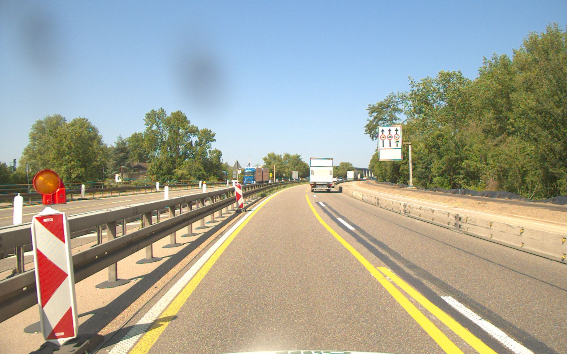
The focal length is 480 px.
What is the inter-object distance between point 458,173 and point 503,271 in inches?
1686

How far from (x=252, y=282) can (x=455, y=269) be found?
11.5 feet

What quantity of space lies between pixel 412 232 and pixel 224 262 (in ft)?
22.4

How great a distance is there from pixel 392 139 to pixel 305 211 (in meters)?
42.7

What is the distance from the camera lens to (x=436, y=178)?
4980 cm

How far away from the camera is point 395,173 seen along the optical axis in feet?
259

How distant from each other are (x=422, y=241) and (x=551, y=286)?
15.8ft

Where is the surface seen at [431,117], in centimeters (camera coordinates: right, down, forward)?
(1783, -669, 5949)

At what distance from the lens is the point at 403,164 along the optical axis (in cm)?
7430

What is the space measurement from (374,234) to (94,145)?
5257cm

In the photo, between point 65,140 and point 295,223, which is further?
point 65,140

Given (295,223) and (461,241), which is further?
(295,223)

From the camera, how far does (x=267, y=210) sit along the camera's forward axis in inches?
858

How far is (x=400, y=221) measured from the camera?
1653cm

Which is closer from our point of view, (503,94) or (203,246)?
(203,246)

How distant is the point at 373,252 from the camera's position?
32.1ft

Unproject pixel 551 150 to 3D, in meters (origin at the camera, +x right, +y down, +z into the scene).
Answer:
(15.99, -1.39, 28.94)

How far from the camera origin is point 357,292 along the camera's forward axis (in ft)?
20.6

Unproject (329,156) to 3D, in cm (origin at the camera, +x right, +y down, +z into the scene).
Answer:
(413, -166, 4748)

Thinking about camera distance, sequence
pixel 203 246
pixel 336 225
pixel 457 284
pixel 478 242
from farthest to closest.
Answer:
pixel 336 225, pixel 478 242, pixel 203 246, pixel 457 284

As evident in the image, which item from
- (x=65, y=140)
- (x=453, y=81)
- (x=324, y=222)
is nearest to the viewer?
(x=324, y=222)

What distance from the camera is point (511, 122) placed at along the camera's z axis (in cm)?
7048

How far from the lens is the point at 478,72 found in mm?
77035
